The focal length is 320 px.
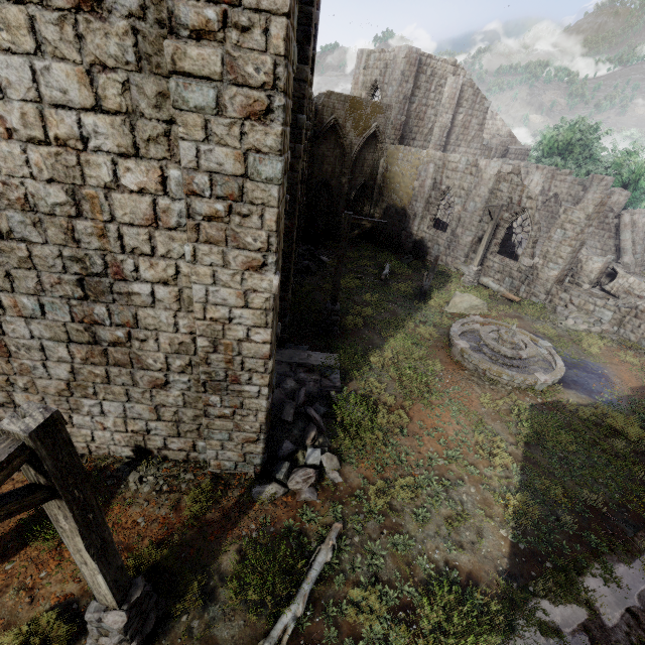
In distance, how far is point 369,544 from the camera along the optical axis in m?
6.43

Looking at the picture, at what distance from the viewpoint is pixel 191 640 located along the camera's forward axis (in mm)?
5082

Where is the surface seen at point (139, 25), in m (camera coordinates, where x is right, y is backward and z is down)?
(-2.09, -3.68, -3.39)

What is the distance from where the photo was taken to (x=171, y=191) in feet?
15.3

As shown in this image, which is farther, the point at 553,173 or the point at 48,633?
the point at 553,173

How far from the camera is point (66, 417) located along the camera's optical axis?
7.01 metres

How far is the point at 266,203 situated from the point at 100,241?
2764mm

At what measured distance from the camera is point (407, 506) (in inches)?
284

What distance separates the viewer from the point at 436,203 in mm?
22812

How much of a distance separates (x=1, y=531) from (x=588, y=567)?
1146 centimetres

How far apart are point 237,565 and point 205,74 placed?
751 centimetres

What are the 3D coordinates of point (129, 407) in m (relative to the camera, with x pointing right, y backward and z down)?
(-4.10, -6.84, 1.81)

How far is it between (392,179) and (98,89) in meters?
24.6

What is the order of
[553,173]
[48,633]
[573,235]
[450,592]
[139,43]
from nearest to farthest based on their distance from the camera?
[139,43], [48,633], [450,592], [573,235], [553,173]

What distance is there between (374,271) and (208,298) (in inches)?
627

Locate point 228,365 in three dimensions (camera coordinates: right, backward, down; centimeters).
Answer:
(-173, -591, 78)

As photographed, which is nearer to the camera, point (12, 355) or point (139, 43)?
point (139, 43)

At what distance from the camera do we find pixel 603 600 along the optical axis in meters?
6.00

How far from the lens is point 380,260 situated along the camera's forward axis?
22500 mm

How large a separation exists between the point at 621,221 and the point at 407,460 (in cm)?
2896

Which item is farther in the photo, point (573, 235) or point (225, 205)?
point (573, 235)

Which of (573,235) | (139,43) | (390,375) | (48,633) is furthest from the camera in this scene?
(573,235)

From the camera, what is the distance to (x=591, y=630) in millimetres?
5594
